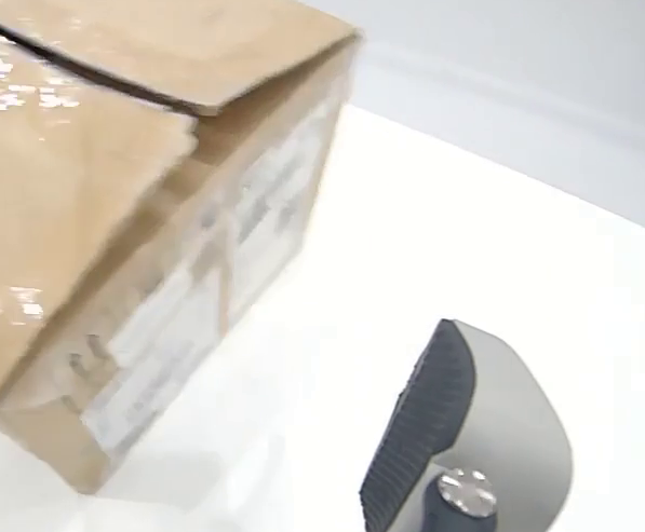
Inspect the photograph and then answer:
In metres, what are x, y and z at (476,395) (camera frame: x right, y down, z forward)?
(0.023, 0.021, 0.088)

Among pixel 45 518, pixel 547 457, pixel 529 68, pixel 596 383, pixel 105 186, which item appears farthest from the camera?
pixel 529 68

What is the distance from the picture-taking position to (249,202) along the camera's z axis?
264 mm

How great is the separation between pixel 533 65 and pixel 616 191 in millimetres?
426

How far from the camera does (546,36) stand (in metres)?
1.60

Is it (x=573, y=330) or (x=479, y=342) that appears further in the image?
(x=573, y=330)

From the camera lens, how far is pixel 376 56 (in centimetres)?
148.8

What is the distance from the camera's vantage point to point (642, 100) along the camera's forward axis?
1.50 metres

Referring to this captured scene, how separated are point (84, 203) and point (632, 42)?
1.81m

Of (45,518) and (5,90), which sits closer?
(5,90)

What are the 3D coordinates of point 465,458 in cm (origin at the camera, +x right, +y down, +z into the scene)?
(2.1, 3.0, 8.4)

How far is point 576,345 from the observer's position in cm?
38.3

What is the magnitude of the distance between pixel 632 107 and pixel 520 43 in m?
0.32

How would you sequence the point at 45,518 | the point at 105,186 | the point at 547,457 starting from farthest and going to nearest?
1. the point at 45,518
2. the point at 105,186
3. the point at 547,457

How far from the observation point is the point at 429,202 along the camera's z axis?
1.407 ft

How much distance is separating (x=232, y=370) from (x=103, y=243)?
7.06 inches

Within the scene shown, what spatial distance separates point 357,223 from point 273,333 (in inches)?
4.40

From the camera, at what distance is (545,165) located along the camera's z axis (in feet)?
4.37

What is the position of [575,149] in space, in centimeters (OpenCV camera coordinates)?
(57.4, -26.0, 137.5)

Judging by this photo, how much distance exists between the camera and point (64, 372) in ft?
0.58

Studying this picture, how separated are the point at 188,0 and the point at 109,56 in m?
0.07

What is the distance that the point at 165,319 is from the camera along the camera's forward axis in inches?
9.59

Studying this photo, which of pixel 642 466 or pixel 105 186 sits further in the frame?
pixel 642 466
